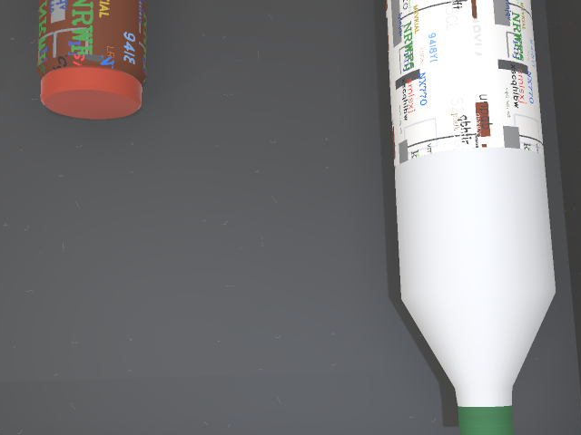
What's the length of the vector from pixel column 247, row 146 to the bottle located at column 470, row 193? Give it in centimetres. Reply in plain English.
Around 16.1 cm, point to point.
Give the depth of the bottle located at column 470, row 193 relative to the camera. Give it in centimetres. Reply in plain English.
Close to 43.5 cm.
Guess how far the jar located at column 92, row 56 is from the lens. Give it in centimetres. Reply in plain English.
The jar located at column 92, row 56 sits about 47.1 cm away.
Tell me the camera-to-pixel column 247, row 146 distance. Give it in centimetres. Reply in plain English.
The camera is 52.9 cm from pixel column 247, row 146.
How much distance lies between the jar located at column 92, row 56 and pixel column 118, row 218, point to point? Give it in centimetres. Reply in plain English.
~10.7 cm
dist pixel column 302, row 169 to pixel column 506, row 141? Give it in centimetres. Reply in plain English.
Best guess: 14.0 cm.
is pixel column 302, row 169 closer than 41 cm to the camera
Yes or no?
no
